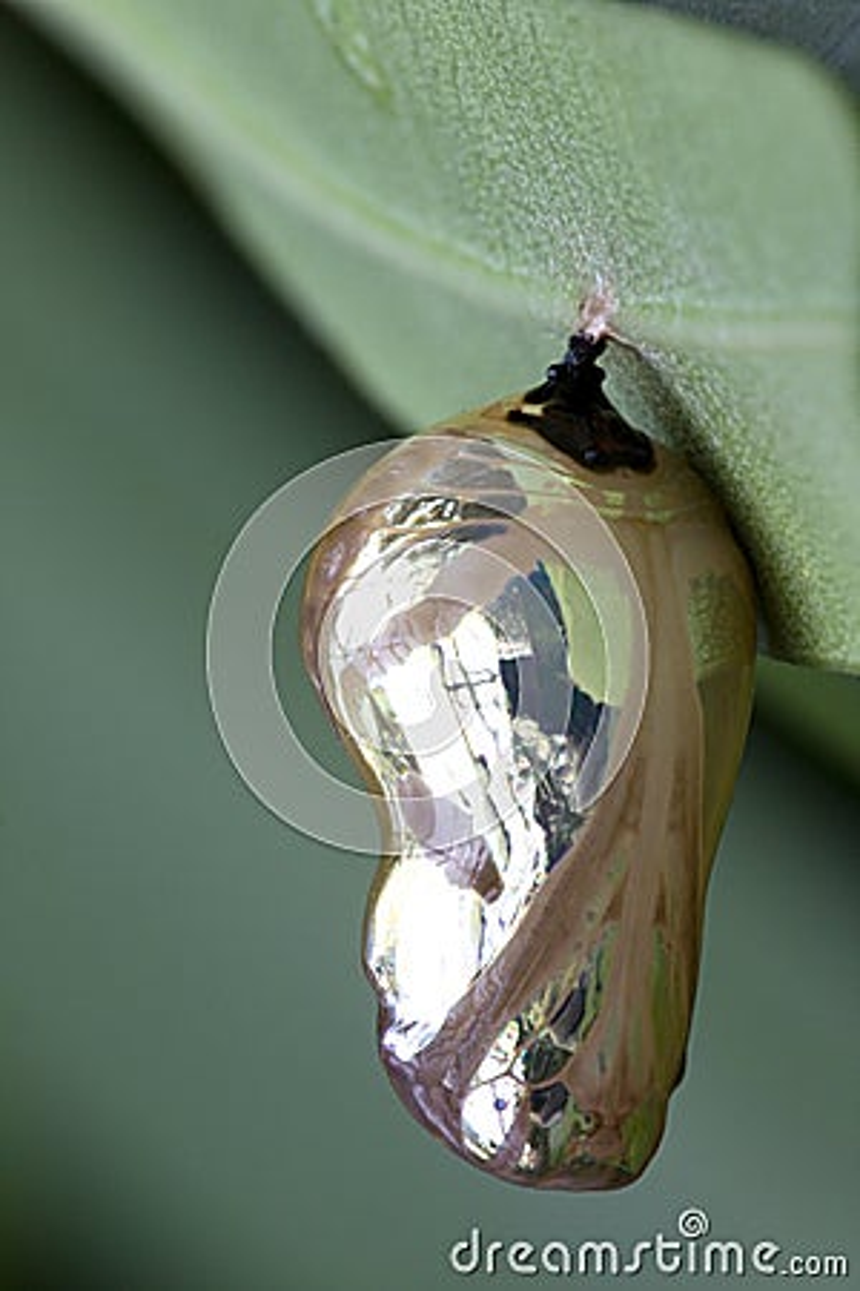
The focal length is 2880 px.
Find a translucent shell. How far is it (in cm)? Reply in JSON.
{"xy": [534, 778], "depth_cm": 6.5}
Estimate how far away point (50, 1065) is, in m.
0.096
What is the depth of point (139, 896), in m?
0.096
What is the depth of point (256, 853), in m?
0.094
